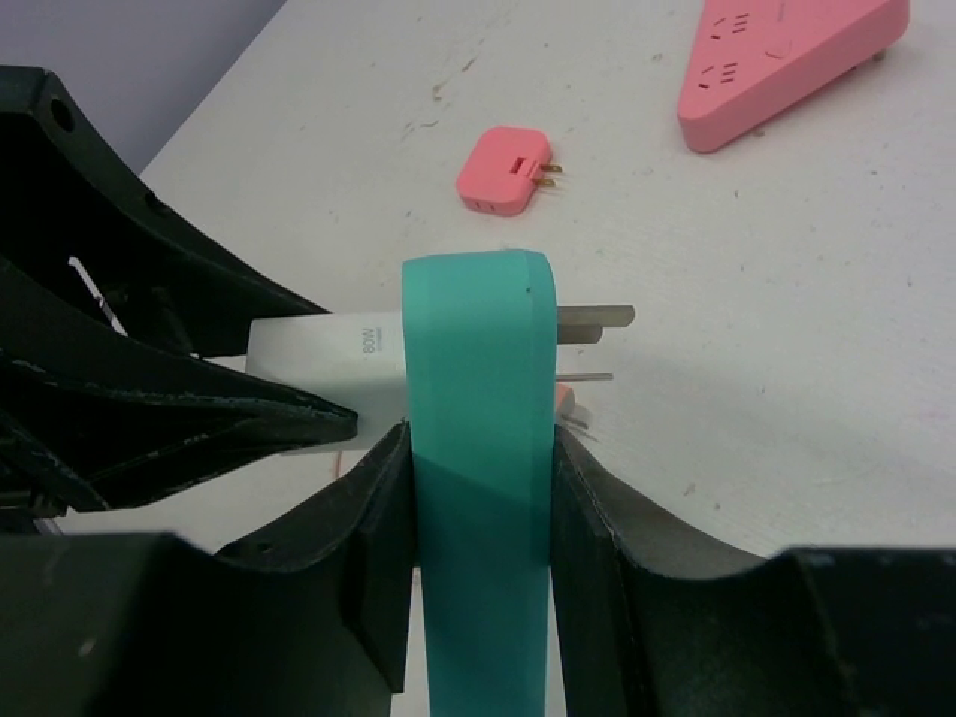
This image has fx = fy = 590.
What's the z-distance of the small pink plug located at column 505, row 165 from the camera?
0.413 m
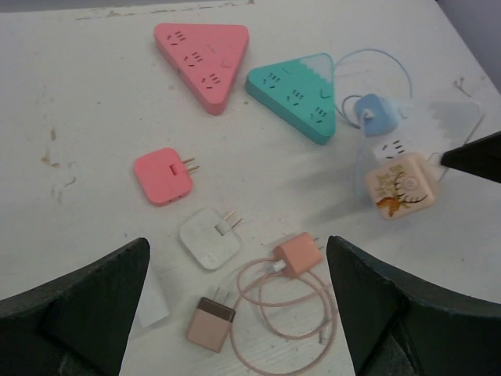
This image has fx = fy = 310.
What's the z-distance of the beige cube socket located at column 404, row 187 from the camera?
0.297 m
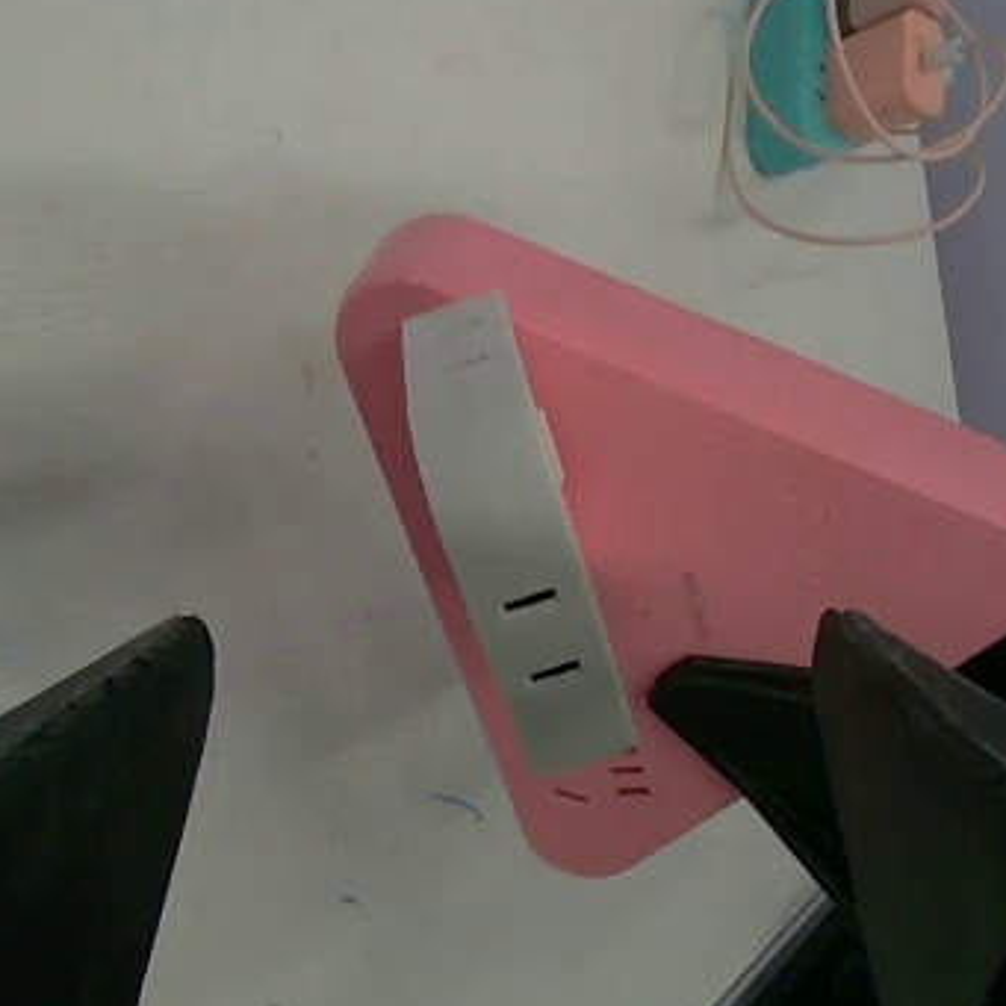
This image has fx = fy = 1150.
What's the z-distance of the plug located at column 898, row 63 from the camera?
0.460 m
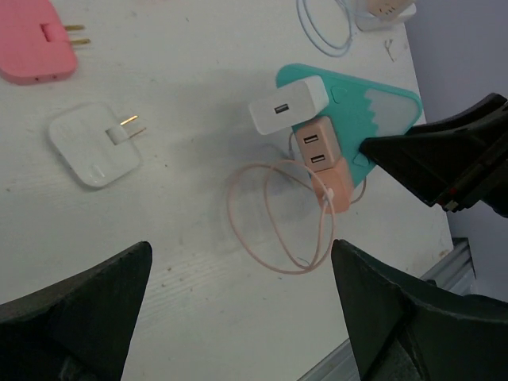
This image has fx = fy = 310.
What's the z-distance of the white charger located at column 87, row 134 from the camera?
0.255 m
